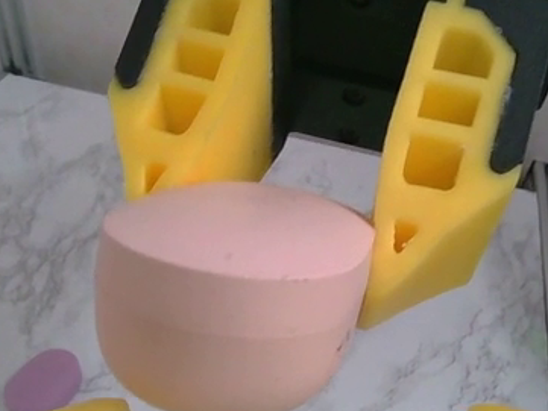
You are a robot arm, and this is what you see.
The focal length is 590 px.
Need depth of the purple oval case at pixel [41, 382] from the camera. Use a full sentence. The distance from the camera to the purple oval case at pixel [41, 382] is 43.4 cm.
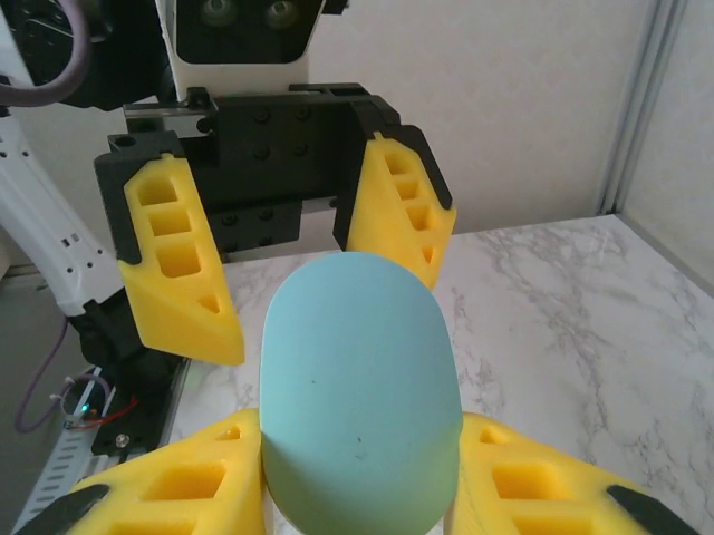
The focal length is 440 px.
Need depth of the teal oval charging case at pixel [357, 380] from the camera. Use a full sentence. The distance from the camera to the teal oval charging case at pixel [357, 380] is 8.5 cm.
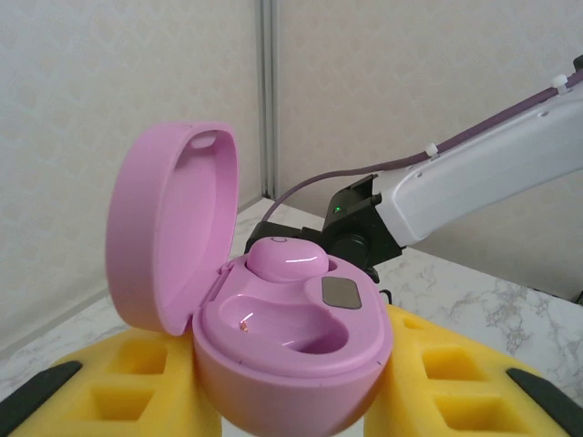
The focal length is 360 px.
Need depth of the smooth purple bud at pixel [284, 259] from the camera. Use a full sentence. The distance from the camera to the smooth purple bud at pixel [284, 259] is 8.6 cm.
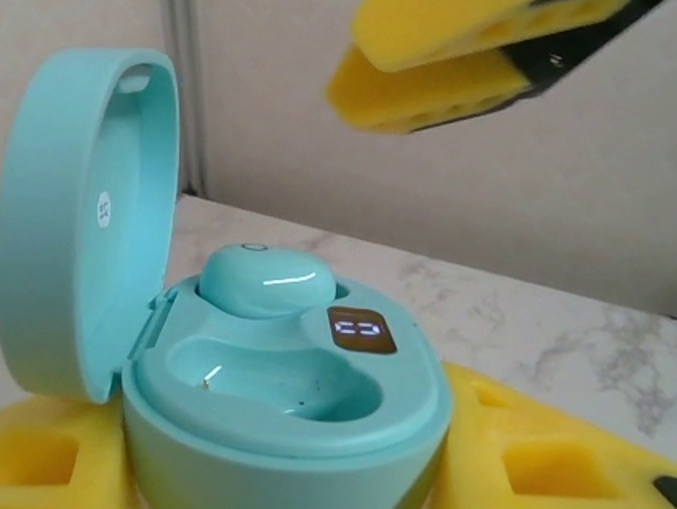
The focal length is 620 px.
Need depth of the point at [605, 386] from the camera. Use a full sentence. The distance from the camera to the point at [605, 386] is 60.1 cm.
